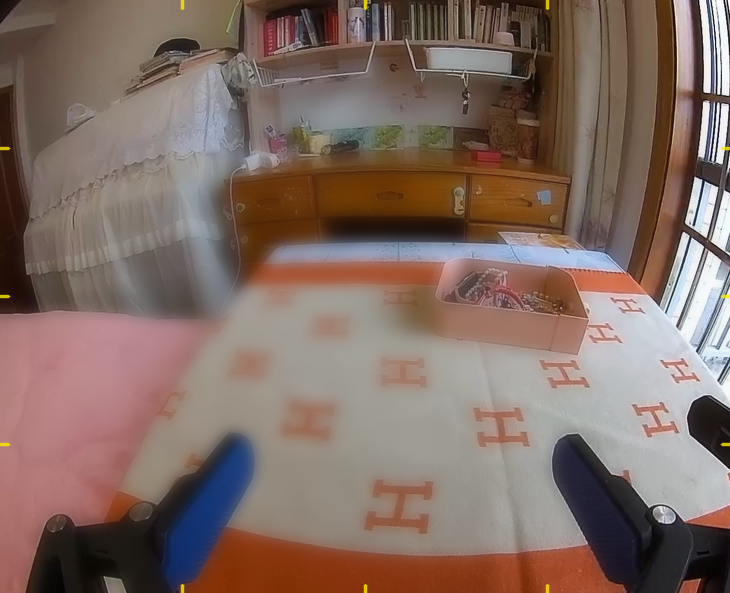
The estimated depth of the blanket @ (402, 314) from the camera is 44.6 cm.
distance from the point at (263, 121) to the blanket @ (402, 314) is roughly 129.4 cm
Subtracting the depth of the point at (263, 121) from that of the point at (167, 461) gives -108.5 cm.
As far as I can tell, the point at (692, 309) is 64.6 cm from the camera.
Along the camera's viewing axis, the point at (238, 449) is 9.8 cm out.
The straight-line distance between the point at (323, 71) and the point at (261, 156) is 51.3 cm.
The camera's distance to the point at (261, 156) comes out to 121.6 cm.
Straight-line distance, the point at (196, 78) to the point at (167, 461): 142.2 cm.
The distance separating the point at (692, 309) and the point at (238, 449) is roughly 105.9 cm.
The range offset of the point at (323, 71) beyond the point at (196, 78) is 21.5 cm.
